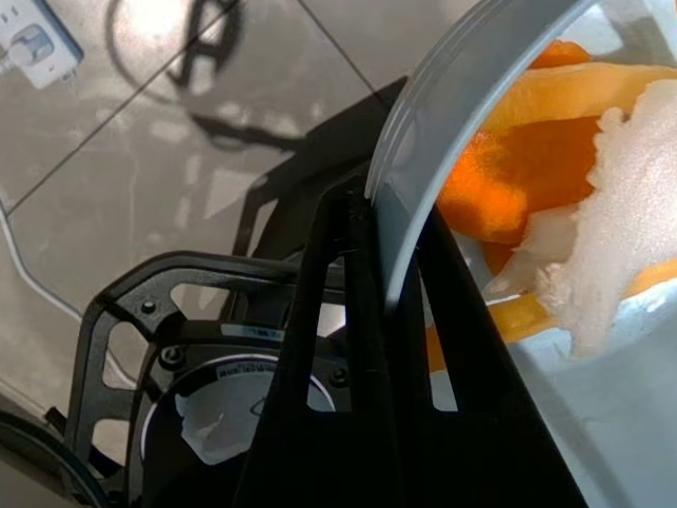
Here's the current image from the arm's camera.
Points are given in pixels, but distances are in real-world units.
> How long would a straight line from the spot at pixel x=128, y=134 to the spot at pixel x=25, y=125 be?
11.1 cm.
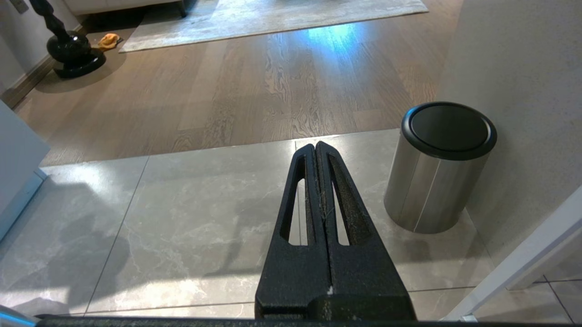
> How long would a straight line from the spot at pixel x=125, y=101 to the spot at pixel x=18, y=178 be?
60.3 cm.
